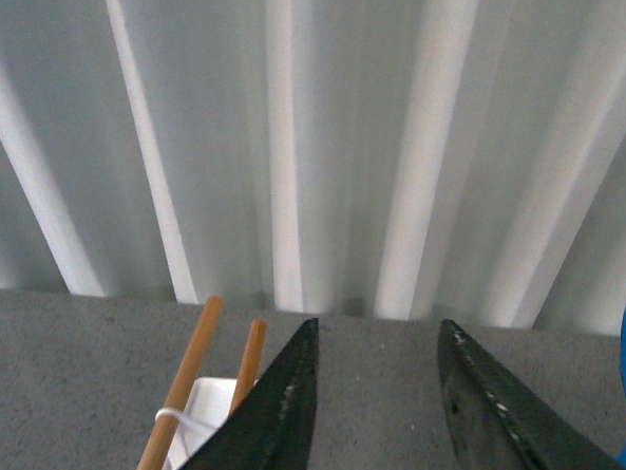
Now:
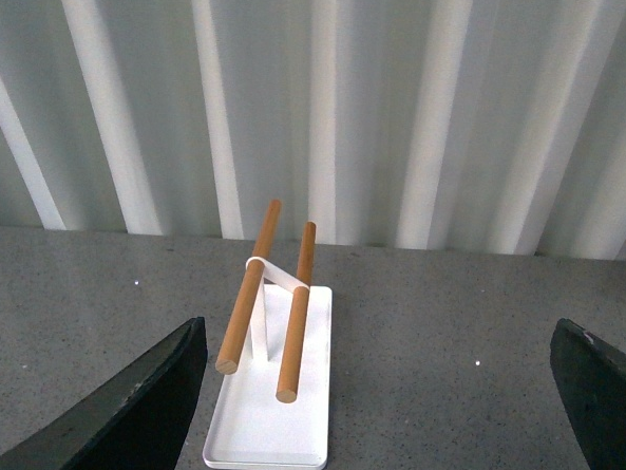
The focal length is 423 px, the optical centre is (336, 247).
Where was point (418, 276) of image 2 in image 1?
[395, 360]
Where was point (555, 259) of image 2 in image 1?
[558, 335]
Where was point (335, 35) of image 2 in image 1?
[292, 89]
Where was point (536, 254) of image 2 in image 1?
[535, 326]
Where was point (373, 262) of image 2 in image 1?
[344, 339]
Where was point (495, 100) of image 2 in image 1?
[492, 162]
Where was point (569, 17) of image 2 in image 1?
[586, 72]
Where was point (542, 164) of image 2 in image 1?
[546, 238]
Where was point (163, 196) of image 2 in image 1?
[103, 256]
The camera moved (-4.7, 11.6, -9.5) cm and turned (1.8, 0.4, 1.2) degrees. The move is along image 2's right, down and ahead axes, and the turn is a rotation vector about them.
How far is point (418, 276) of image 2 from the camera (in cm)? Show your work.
In image 1: (395, 360)
Lens distortion: small
Corrected for the turn = (395, 360) rotated by (-1.8, -0.4, -1.2) degrees = (395, 373)
Disparity in y = 373 - 276 = 97 px
Pixels from centre = 373 - 247 = 126 px
Depth = (focal length * move down - pixels from centre * move ahead) / disparity = (423 * 11.6 - 126 * (-9.5)) / 97 = (4906.8 - (-1197)) / 97 = 6103.8 / 97 = 62.9 cm
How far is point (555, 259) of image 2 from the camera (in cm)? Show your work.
In image 1: (558, 335)
Lens distortion: small
Corrected for the turn = (558, 335) rotated by (-1.8, -0.4, -1.2) degrees = (558, 344)
Disparity in y = 344 - 259 = 85 px
Pixels from centre = 344 - 247 = 97 px
Depth = (focal length * move down - pixels from centre * move ahead) / disparity = (423 * 11.6 - 97 * (-9.5)) / 85 = (4906.8 - (-921.5)) / 85 = 5828.3 / 85 = 68.6 cm
